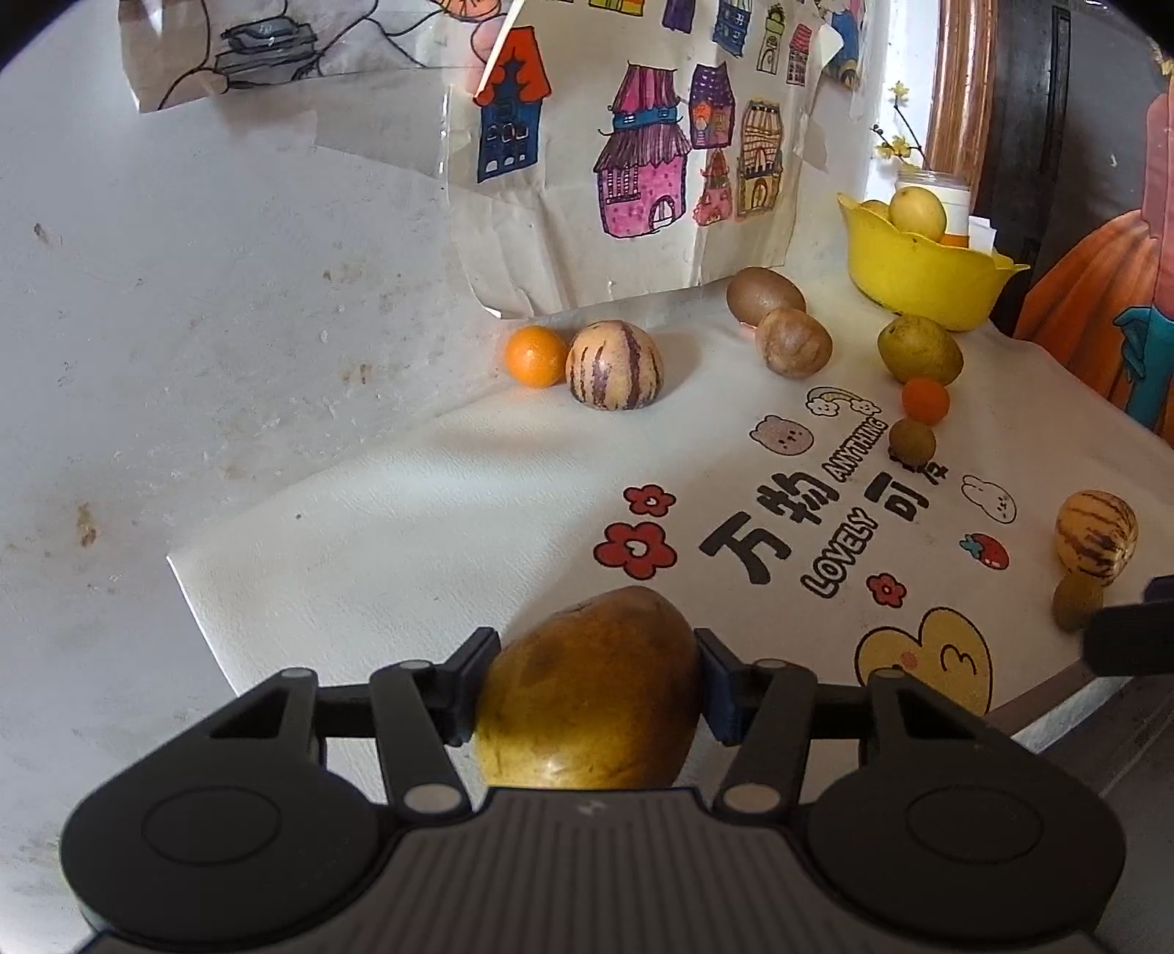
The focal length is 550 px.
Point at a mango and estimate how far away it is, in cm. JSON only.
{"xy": [588, 690], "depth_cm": 10.5}
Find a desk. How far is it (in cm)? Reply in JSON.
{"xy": [147, 368], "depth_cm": 15.4}
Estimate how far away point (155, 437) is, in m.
0.169
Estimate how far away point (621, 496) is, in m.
0.237
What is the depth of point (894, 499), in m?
0.248
